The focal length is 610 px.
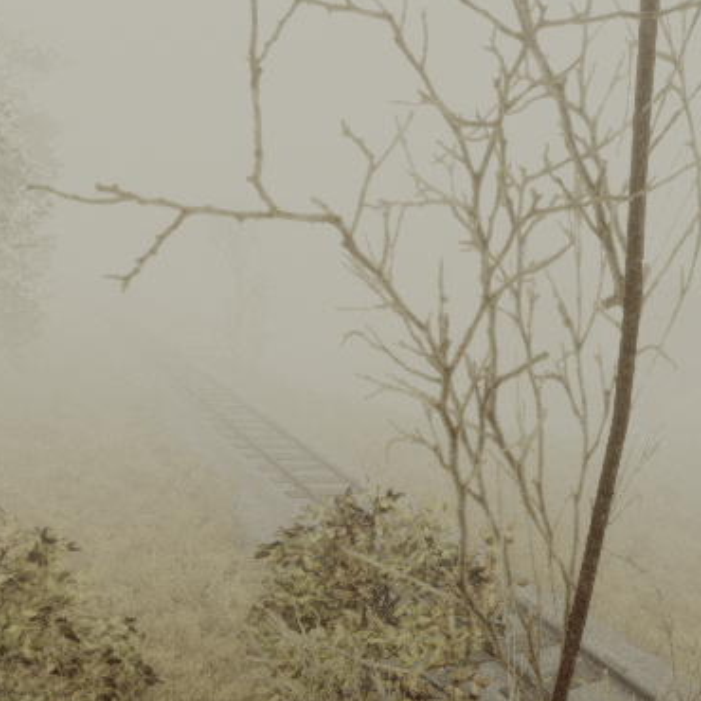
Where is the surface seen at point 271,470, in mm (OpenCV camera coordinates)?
(-2076, 3357, 16440)

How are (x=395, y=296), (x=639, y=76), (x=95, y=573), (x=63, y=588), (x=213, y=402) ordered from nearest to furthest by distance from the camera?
(x=395, y=296)
(x=639, y=76)
(x=63, y=588)
(x=95, y=573)
(x=213, y=402)

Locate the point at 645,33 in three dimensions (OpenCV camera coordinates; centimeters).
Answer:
(127, -133, 268)

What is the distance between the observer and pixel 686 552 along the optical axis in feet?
50.2

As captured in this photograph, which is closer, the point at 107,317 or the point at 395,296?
the point at 395,296

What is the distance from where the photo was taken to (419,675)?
6.03 metres

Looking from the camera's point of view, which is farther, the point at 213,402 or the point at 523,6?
the point at 213,402

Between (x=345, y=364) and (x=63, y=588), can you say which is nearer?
(x=63, y=588)

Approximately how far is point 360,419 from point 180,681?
17860mm

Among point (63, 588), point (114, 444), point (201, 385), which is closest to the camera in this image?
point (63, 588)

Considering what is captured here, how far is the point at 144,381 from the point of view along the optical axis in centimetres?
2595

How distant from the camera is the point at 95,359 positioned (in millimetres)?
29465

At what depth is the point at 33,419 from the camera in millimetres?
17847

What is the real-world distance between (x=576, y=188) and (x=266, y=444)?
52.7ft

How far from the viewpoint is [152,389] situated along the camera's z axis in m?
24.7

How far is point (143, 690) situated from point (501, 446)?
6295 millimetres

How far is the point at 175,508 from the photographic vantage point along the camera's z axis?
13.6 metres

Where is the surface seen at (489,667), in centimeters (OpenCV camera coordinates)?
(213, 487, 853)
